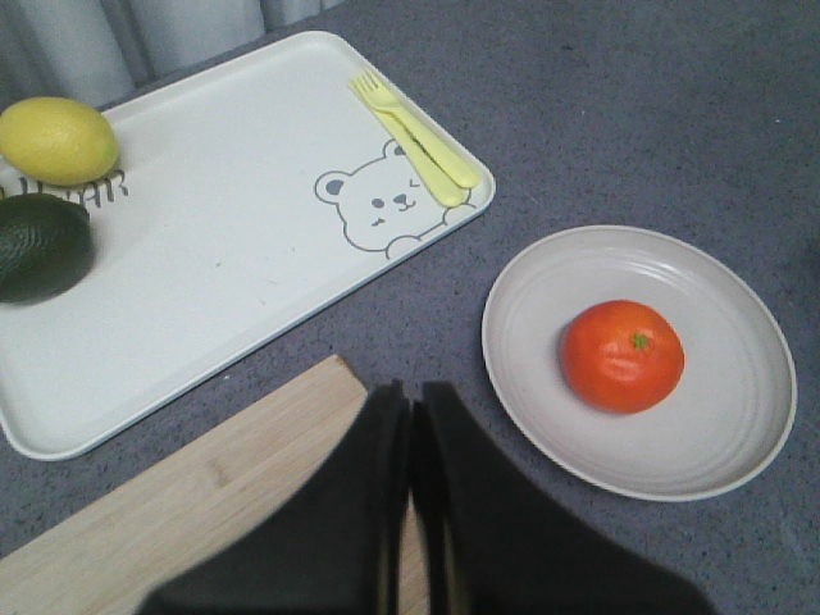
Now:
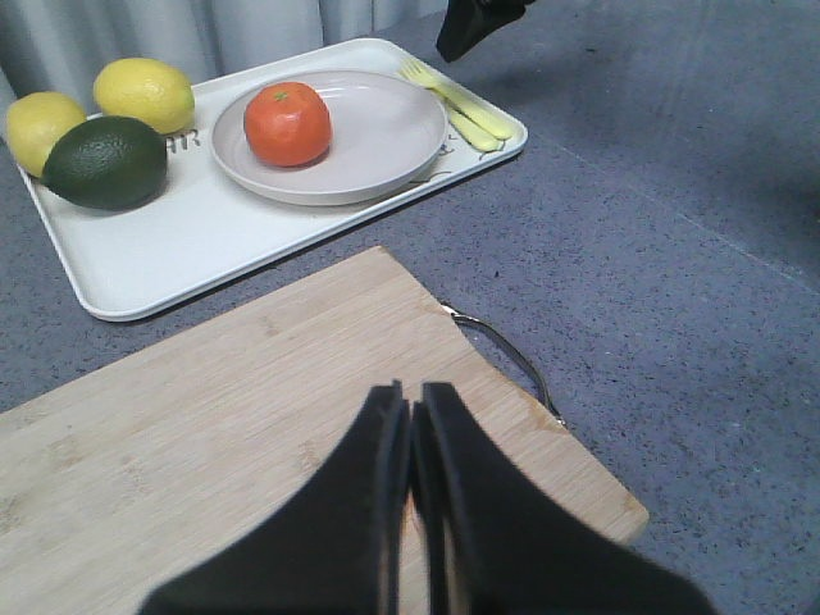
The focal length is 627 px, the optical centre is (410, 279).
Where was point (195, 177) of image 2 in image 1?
[126, 244]
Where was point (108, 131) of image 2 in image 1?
[18, 224]
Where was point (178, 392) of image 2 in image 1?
[126, 567]
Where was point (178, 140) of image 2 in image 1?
[102, 187]
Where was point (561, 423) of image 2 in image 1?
hidden
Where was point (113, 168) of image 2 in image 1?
[30, 269]
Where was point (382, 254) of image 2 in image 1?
[339, 367]
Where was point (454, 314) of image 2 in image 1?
hidden
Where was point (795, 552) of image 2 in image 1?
out of view
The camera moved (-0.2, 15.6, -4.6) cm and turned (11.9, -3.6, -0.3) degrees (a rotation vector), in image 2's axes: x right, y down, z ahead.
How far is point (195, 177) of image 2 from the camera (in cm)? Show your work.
Match in image 1: (126, 244)
Lens distortion: small
Without the rotation = (126, 244) rotated by (-11.9, 3.6, 0.3) degrees = (170, 373)
Parallax in y = 373 - 177 = 196 px
Pixels from centre = 373 - 279 = 94 px
Depth = (focal length · move down - pixels from centre · move ahead) / parallax = (627 · 15.6 - 94 · (-4.6)) / 196 = (9781.2 - (-432.4)) / 196 = 10213.6 / 196 = 52.1 cm
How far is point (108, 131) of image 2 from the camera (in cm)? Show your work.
Match in image 1: (18, 224)
Lens distortion: small
Without the rotation = (18, 224) rotated by (-11.9, 3.6, 0.3) degrees = (70, 353)
Parallax in y = 353 - 131 = 222 px
Pixels from centre = 353 - 279 = 74 px
Depth = (focal length · move down - pixels from centre · move ahead) / parallax = (627 · 15.6 - 74 · (-4.6)) / 222 = (9781.2 - (-340.4)) / 222 = 10121.6 / 222 = 45.6 cm
